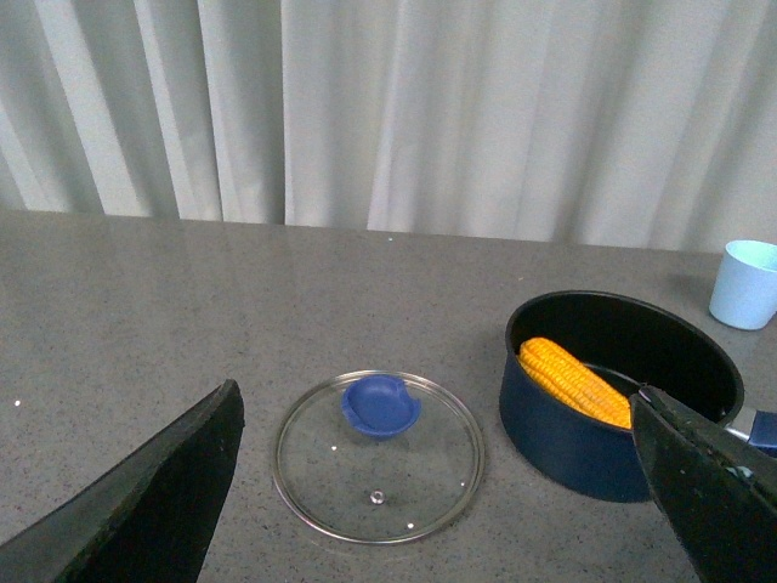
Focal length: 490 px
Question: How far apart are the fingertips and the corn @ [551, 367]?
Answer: approx. 31.8cm

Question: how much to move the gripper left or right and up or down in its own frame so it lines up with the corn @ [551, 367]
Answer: 12.5cm to the right and 17.5cm down

